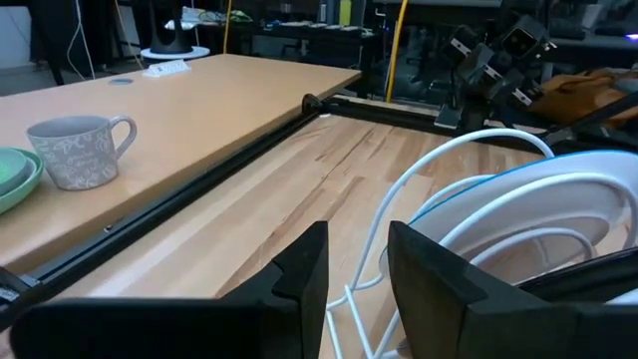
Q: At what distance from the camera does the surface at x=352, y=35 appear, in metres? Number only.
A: 2.014
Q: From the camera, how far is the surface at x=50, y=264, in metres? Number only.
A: 0.337
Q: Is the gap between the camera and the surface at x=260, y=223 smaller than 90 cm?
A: yes
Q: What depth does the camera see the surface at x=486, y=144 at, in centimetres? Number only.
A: 70.9
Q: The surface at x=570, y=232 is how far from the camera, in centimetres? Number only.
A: 21.2
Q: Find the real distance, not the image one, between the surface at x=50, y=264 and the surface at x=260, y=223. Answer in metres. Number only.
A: 0.229
